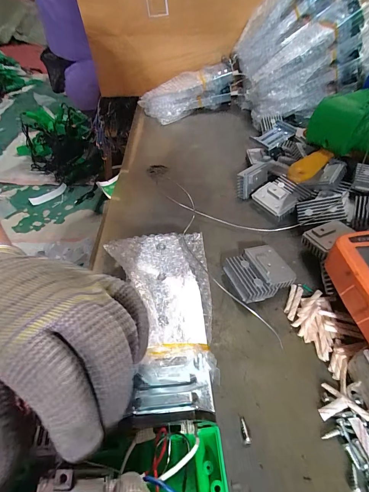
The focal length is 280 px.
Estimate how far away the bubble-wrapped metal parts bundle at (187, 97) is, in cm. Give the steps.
Opposite edges: (138, 104), (237, 73)
True size ≈ 19.3 cm
Size in pixels = √((237 - 138)² + (104 - 73)²) = 104 px
Depth = focal length · true size / size in pixels = 280 · 19.3 / 104 = 52.0 cm
